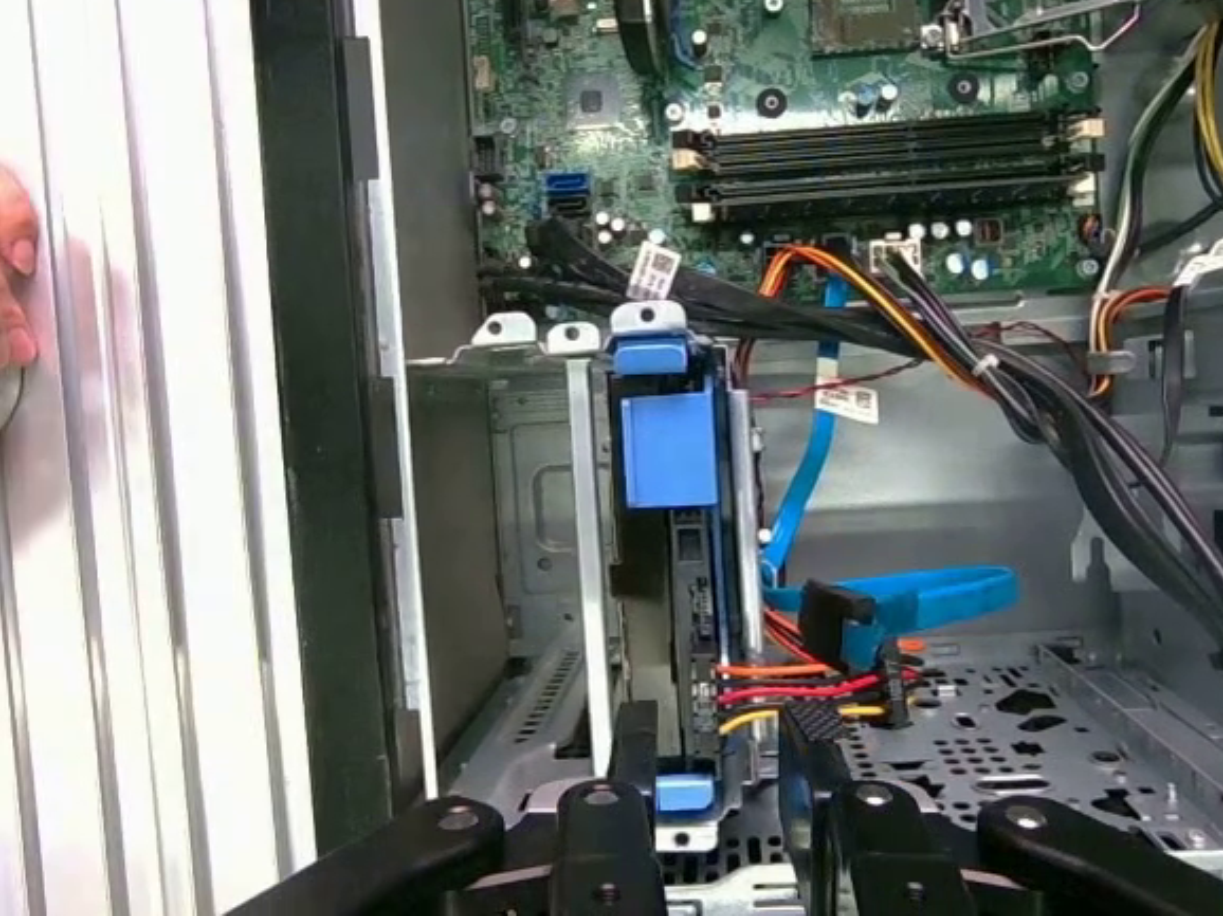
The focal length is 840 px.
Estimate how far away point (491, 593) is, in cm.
33.0
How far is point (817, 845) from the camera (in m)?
0.120
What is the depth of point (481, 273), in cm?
31.9
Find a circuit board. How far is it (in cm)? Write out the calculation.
Location: (802, 1)
Edges: (472, 97), (1092, 97)
Span in the image = 1092 - 472 = 620 px
Actual span: about 24.5 cm
Distance from the camera = focal length * actual span / span in the image = 840 * 24.5 / 620 = 33.2 cm
